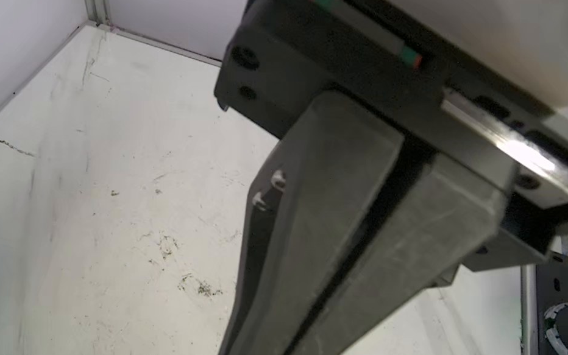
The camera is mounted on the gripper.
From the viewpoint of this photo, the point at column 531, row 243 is 13 cm away.
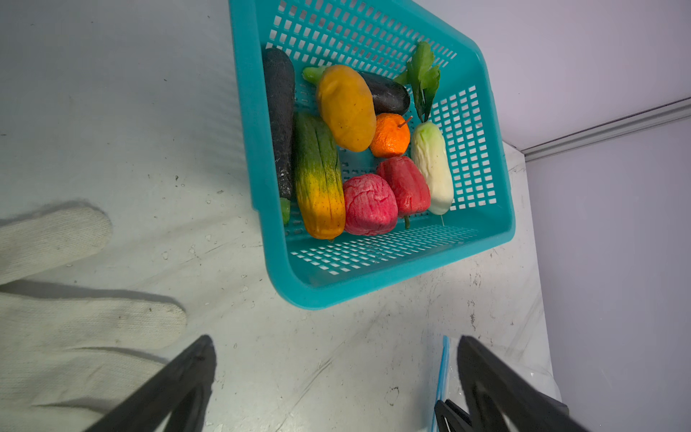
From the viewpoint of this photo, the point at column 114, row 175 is 19 cm away.
